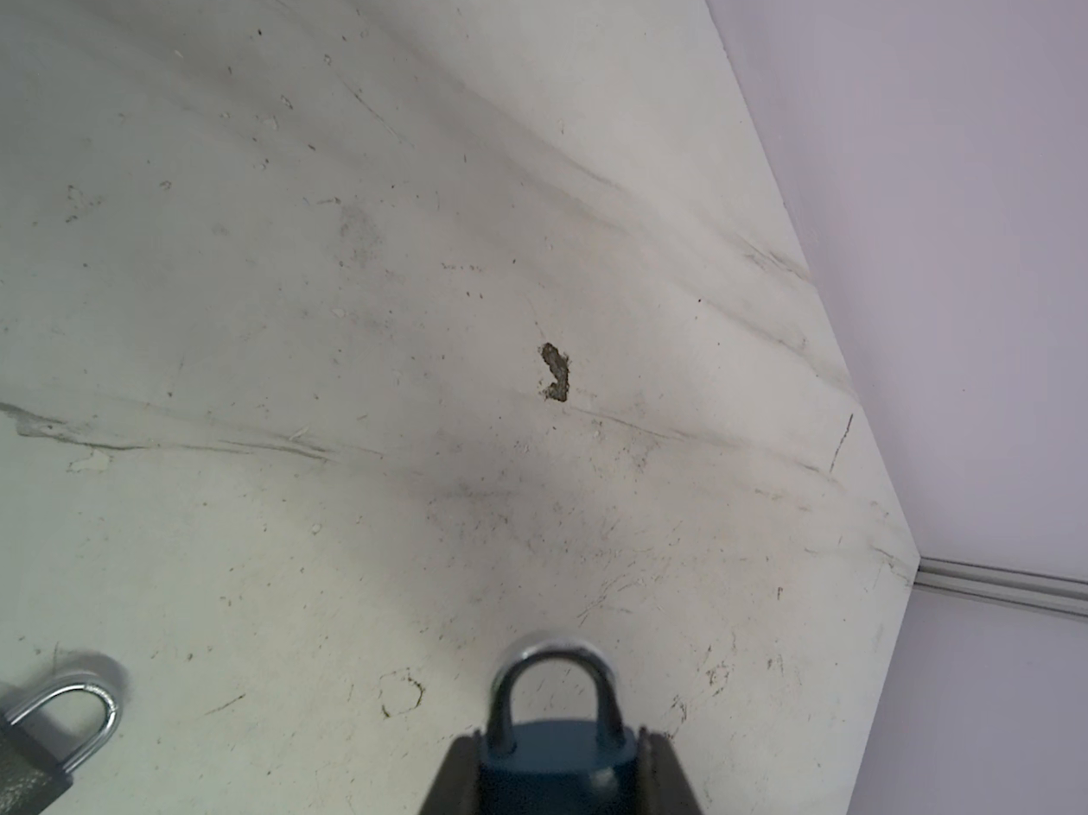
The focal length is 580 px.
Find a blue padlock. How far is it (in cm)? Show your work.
Pixel: (556, 767)
Endpoints: (480, 773), (635, 773)
Size in the image = 635 - 480 = 155 px
Physical size ≈ 2.2 cm
Distance = focal length * physical size / size in the image = 580 * 2.2 / 155 = 8.2 cm
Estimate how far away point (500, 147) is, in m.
0.29
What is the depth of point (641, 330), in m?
0.37
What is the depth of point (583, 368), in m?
0.34
